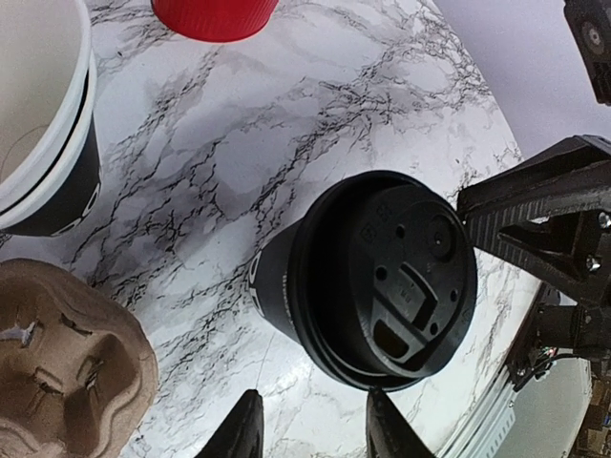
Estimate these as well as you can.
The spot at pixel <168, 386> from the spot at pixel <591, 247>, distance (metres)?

0.238 m

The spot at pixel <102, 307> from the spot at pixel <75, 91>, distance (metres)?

0.099 m

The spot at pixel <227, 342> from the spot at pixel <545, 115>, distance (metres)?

0.527 m

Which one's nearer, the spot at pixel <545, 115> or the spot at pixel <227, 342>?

the spot at pixel <227, 342>

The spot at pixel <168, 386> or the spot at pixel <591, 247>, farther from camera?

the spot at pixel <168, 386>

